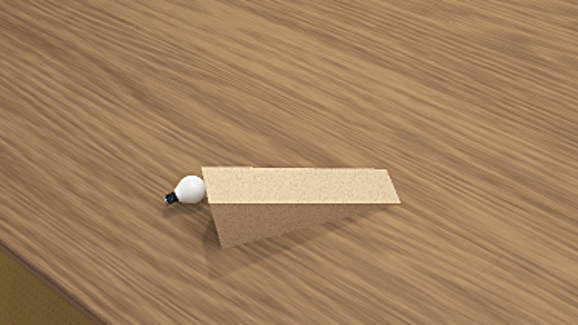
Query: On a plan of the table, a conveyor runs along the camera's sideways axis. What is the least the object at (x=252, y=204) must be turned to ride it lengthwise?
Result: 13°.
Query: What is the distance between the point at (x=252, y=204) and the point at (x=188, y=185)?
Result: 0.088 meters.
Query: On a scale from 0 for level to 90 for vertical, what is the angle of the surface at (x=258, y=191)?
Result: 20°.
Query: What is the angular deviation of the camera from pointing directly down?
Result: 45°.
